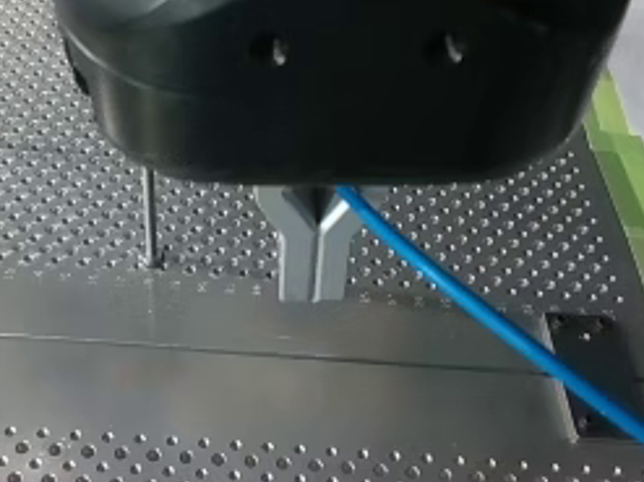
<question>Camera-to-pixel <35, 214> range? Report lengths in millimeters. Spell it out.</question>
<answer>Five hundred ninety-nine millimetres.</answer>
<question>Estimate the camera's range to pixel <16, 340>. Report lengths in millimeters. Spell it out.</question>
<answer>Five hundred twenty-four millimetres.</answer>
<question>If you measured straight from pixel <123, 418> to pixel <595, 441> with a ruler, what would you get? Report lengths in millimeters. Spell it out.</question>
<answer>Three hundred five millimetres.</answer>
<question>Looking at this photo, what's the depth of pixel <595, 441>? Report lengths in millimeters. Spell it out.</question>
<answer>Five hundred thirty-four millimetres.</answer>
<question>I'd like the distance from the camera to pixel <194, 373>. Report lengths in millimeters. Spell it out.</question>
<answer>Five hundred twenty-five millimetres.</answer>
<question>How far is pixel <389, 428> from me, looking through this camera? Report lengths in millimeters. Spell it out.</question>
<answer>Five hundred seventeen millimetres.</answer>
